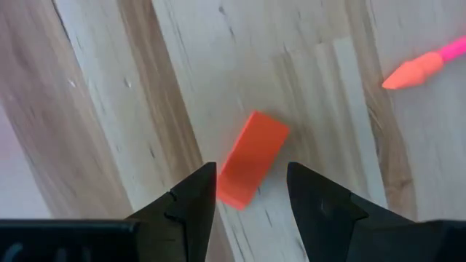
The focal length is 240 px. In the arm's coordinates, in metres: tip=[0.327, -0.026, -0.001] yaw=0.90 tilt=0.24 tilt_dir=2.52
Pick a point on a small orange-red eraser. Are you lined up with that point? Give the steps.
Small orange-red eraser: pixel (250, 167)
Going straight down, the gripper lands at: (255, 169)
Offset right in the picture: about -0.002 m
Offset up in the picture: about 0.001 m
Picture right, in the arm's axes = (cos(yaw), sin(yaw)) = (cos(0.90), sin(0.90)) = (0.622, 0.783)
Picture up, in the arm's axes = (-sin(yaw), cos(yaw)) = (-0.783, 0.622)
Move = offset right * picture right + offset up * picture up = -0.002 * (0.622, 0.783) + 0.001 * (-0.783, 0.622) = (-0.002, -0.001) m
Goal = tip + move = (0.327, -0.026) + (-0.002, -0.001) = (0.325, -0.027) m
Length of the move = sqrt((-0.002)^2 + (-0.001)^2) = 0.002 m
Lined up (within 0.02 m)? 0.002 < 0.02, so yes
